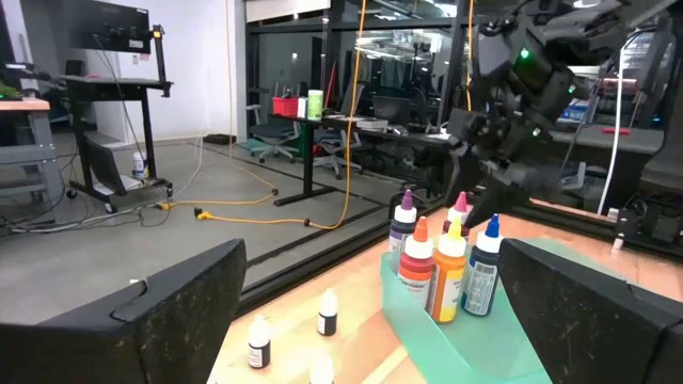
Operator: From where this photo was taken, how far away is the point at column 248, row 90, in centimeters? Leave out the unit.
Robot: 436.5
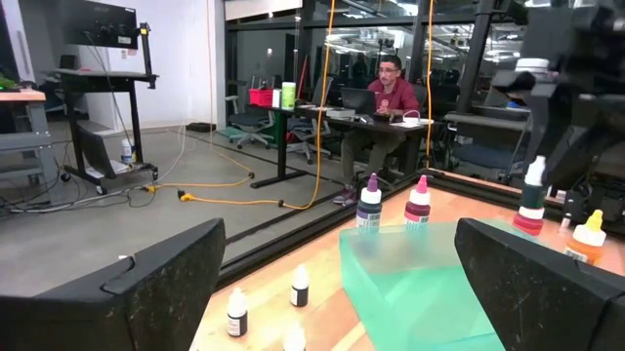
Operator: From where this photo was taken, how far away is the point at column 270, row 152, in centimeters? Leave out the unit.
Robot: 401.3
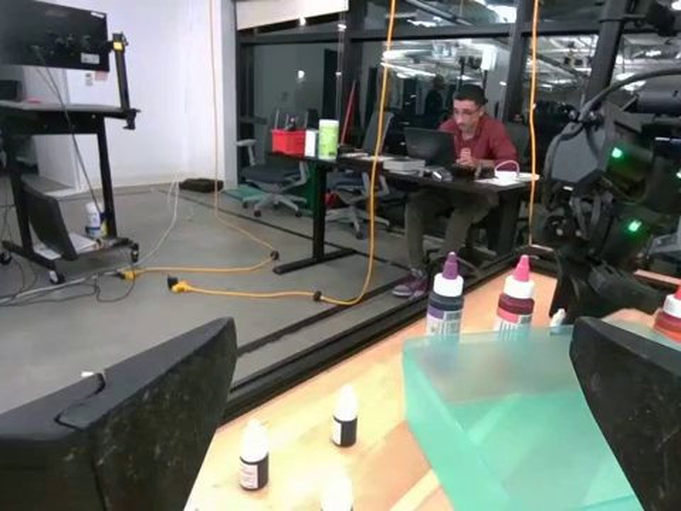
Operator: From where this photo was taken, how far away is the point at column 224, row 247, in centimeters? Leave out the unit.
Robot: 322.0
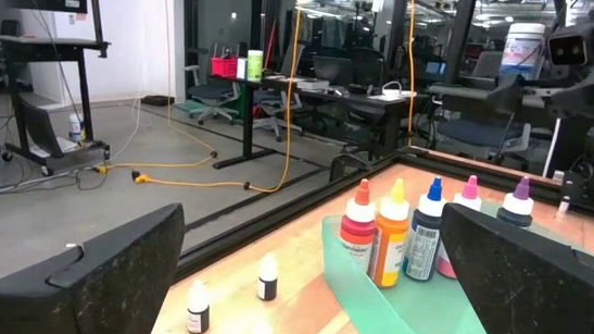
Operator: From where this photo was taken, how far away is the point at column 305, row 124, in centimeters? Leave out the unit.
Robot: 377.8
